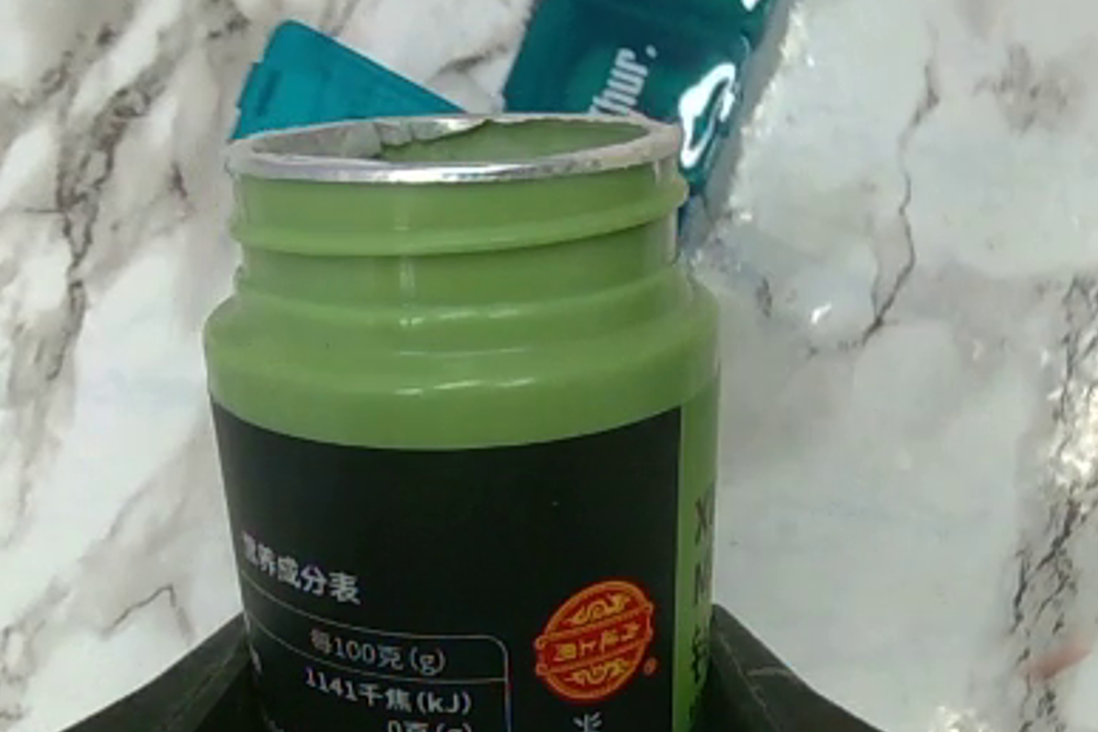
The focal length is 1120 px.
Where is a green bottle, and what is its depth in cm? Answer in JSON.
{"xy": [463, 344], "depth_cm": 9.0}
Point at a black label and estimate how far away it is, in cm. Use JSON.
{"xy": [458, 608], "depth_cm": 9.5}
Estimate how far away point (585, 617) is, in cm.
9.8
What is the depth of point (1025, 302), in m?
0.206
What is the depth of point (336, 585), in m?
0.097
